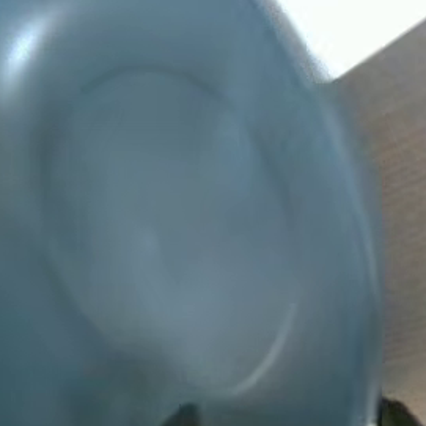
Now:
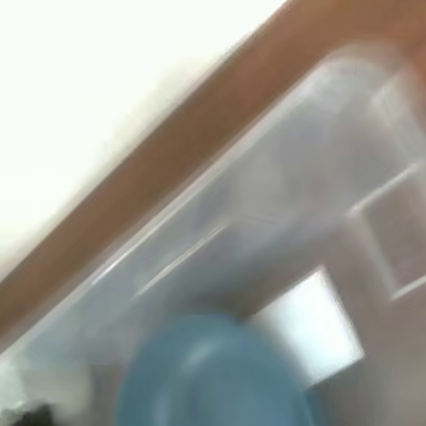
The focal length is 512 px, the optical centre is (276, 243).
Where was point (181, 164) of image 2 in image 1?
out of view
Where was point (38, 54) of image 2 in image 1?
out of view
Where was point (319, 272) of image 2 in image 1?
out of view
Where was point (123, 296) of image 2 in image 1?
out of view
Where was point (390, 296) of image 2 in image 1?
out of view
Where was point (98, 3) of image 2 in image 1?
out of view
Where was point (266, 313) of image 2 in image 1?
out of view
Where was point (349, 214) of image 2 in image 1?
out of view
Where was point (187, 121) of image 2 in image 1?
out of view
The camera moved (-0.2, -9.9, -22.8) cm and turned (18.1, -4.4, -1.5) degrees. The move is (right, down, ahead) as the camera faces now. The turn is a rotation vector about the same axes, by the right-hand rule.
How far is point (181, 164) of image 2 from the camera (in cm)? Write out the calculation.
Same point in image 1: out of view, so can't triangulate
Estimated depth: about 47.7 cm
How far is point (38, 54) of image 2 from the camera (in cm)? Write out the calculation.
Same point in image 1: out of view, so can't triangulate
Estimated depth: about 36.9 cm
